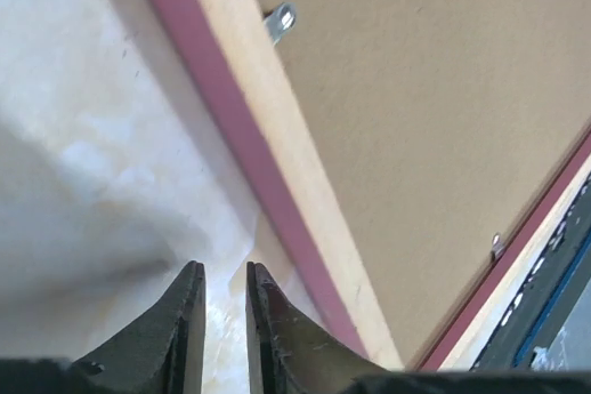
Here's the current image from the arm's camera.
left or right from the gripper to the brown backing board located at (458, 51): right
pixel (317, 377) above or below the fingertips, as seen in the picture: below
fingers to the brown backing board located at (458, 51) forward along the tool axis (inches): 4.1
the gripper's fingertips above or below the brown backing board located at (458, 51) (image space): below
